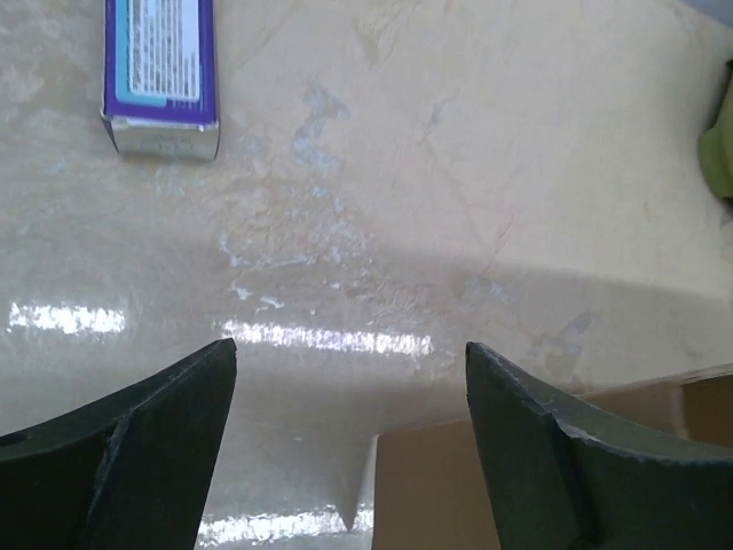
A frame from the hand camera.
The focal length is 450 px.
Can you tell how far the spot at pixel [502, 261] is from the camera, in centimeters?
about 31.9 cm
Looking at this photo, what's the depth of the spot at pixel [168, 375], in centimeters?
about 10.9 cm
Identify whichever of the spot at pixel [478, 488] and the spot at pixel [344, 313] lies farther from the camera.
the spot at pixel [344, 313]
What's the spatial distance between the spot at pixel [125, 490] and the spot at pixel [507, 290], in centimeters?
about 27.5 cm
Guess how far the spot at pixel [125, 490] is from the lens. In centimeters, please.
about 8.1 cm
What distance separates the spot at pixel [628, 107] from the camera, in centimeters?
about 41.4 cm
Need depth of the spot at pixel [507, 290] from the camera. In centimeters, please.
about 31.6 cm
